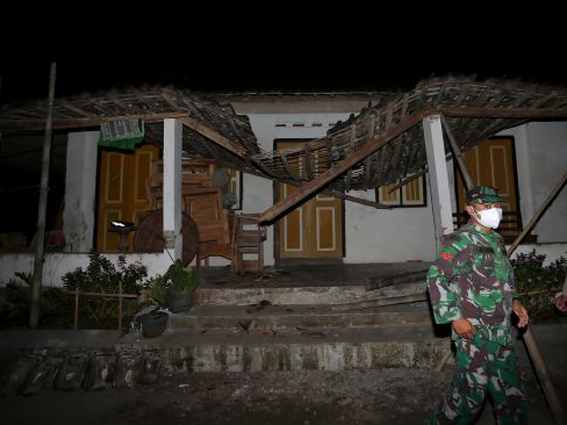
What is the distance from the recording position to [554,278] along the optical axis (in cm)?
451

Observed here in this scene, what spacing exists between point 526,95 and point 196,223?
617cm

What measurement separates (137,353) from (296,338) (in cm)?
202

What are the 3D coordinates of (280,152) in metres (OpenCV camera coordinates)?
(-0.03, -1.04, 5.63)

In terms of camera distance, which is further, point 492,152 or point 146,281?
point 492,152

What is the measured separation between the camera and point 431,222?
25.6 ft

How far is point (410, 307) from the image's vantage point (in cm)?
468

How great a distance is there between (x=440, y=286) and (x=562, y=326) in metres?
3.41

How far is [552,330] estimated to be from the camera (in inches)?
162

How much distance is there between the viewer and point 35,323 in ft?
17.3

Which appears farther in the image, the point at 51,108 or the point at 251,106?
the point at 251,106

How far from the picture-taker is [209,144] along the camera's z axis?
7.07 m

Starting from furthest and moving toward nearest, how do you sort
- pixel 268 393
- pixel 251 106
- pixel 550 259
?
pixel 251 106 → pixel 550 259 → pixel 268 393

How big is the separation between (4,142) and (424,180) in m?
11.1

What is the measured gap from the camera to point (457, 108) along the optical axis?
15.4 ft

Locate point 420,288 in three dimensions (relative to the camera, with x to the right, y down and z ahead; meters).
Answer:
(2.28, 1.27, 5.17)

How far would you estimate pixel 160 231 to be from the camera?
6.37 meters

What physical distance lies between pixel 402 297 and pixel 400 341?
57 centimetres

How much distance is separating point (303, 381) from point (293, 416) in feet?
2.14

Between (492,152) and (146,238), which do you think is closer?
(146,238)

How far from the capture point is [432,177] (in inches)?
190

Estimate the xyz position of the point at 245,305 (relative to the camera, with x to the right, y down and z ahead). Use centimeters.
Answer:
(-56, 144, 507)

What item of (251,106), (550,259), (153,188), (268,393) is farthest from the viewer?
(251,106)
